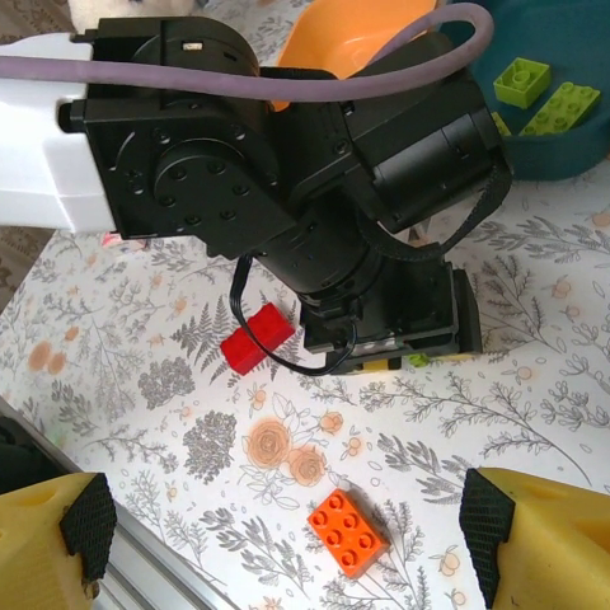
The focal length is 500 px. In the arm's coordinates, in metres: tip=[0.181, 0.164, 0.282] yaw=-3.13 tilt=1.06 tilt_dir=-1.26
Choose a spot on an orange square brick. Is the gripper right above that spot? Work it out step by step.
Orange square brick: pixel (356, 545)
Spot straight below the gripper: (496, 565)
Offset right in the picture ≈ -0.082 m
Offset up in the picture ≈ 0.015 m
Picture right, in the arm's axes = (cos(yaw), sin(yaw)) = (cos(-3.13), sin(-3.13)) = (-1.000, -0.012)
Picture up, in the arm's axes = (-sin(yaw), cos(yaw)) = (0.012, -1.000)
Move = offset right × picture right + offset up × picture up = -0.082 × (-1.000, -0.012) + 0.015 × (0.012, -1.000) = (0.082, -0.014) m
Target = tip + move = (0.181, 0.164) + (0.082, -0.014) = (0.263, 0.150) m
Length of the move = √(0.082² + (-0.014)²) = 0.083 m
Lined up (within 0.02 m)? 0.083 ≥ 0.02, so no
